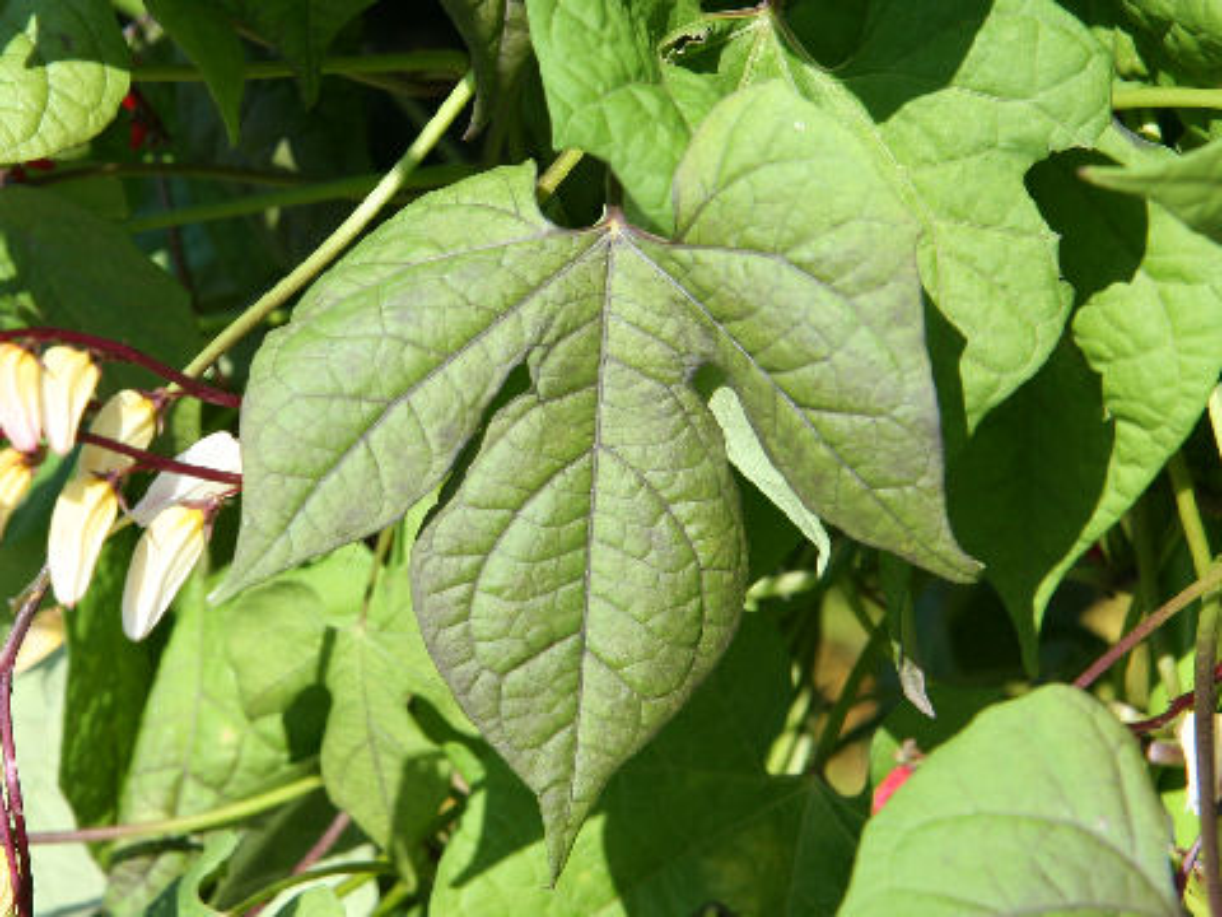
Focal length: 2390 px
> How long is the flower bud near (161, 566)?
21 mm
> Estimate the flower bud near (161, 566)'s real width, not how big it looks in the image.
8 mm
